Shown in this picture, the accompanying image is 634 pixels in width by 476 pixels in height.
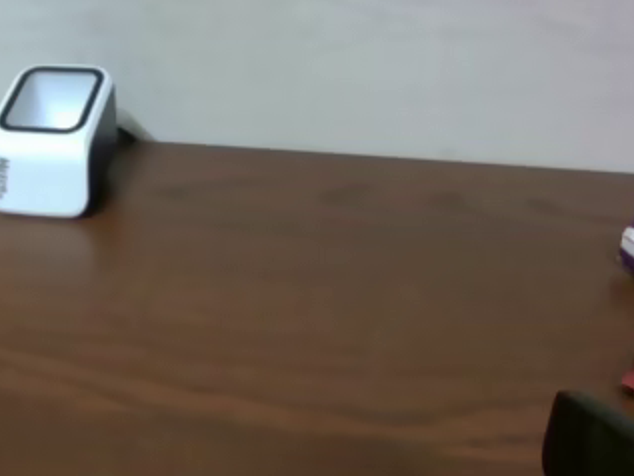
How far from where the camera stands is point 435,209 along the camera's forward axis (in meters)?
0.539

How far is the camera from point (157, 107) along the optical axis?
60.3 centimetres

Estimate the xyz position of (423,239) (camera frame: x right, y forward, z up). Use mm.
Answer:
(75, 497, -1)

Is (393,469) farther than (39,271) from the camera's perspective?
No

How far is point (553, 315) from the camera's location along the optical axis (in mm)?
430

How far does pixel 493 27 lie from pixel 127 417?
0.430 metres

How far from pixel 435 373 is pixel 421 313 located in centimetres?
5.4

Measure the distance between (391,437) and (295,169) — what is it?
30.6cm

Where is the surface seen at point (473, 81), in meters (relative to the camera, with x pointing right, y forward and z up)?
(0.130, 0.584, 0.135)

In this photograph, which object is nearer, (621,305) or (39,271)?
(39,271)

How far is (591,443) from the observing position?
9.3 centimetres

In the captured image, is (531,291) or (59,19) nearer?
(531,291)

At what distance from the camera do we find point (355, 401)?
0.347 m

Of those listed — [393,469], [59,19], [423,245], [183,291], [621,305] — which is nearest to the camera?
[393,469]

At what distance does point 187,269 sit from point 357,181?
19.5 cm

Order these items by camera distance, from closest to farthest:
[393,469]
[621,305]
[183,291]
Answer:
[393,469] < [183,291] < [621,305]

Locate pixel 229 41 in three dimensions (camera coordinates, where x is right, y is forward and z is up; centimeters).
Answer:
(-7.9, 57.1, 17.5)

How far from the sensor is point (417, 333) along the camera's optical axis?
40.2 cm

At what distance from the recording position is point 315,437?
0.323 m

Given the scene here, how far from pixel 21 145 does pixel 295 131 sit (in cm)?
25.4

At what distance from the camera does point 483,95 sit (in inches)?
23.23

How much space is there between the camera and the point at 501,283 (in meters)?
0.455

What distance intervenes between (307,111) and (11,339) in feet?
1.134
